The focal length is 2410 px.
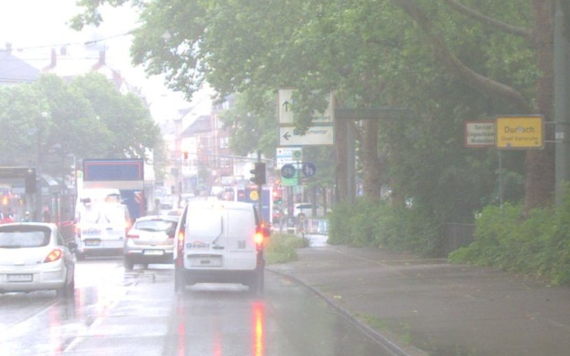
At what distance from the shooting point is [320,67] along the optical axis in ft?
220

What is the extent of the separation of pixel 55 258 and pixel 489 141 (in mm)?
16206

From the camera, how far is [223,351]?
4589 cm

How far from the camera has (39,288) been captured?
43.9m

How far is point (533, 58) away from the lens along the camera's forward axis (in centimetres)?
6548

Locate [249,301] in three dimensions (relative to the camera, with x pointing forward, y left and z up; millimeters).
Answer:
(45913, 689, -2339)

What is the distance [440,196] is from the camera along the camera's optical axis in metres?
69.1

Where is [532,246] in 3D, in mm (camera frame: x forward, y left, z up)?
(52158, -5356, -1480)

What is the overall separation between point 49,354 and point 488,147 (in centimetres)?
1652

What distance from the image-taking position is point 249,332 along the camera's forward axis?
4587 cm

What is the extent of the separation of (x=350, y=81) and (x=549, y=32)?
12.5 m

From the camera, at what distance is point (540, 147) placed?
46840mm

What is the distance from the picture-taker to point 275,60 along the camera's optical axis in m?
66.6

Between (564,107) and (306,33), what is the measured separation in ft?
45.3

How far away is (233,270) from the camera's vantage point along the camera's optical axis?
45.8 metres

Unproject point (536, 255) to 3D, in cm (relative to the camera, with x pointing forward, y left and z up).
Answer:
(5245, -548, -168)
